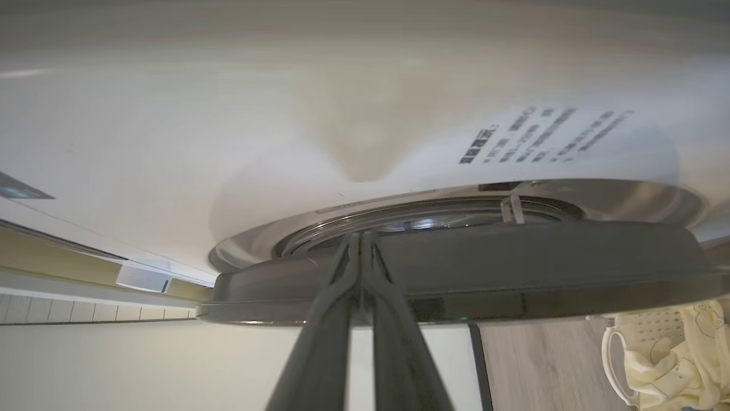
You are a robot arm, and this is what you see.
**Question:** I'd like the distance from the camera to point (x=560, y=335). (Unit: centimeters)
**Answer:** 67.8 centimeters

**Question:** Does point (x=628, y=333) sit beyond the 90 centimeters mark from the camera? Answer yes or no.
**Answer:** No

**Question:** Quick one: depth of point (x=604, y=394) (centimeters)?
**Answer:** 55.9 centimeters

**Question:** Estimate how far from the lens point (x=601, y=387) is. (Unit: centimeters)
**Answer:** 57.0 centimeters

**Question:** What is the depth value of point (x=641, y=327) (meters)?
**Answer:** 0.410 meters

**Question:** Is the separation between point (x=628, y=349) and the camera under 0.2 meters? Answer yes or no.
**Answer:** No

